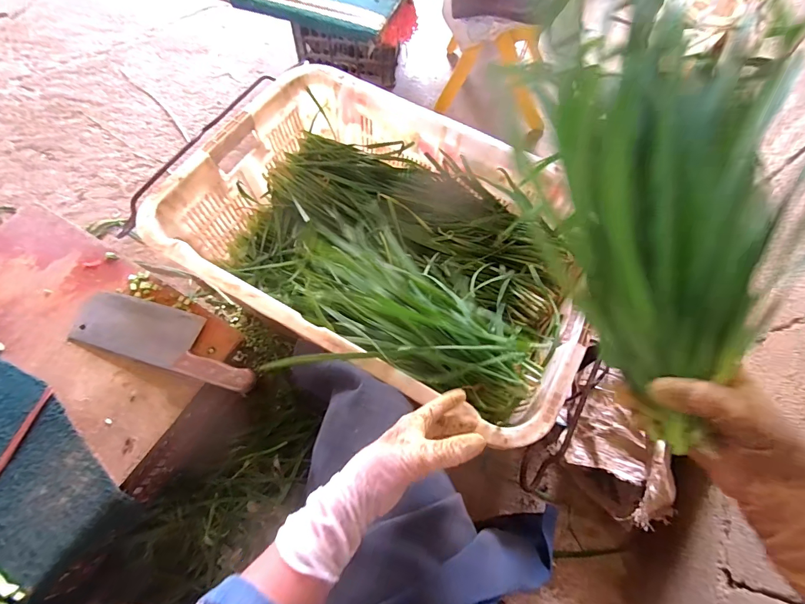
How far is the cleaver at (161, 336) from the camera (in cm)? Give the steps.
Endpoints: (75, 318), (253, 373)
Physical size ≈ 27.3 cm
Size in pixels = √((253 − 75)² + (373 − 318)²) = 186 px
Focal length ≈ 380 px
Distance from the camera = focal length × physical size ÷ size in pixels = 380 × 27.3 ÷ 186 = 55.8 cm
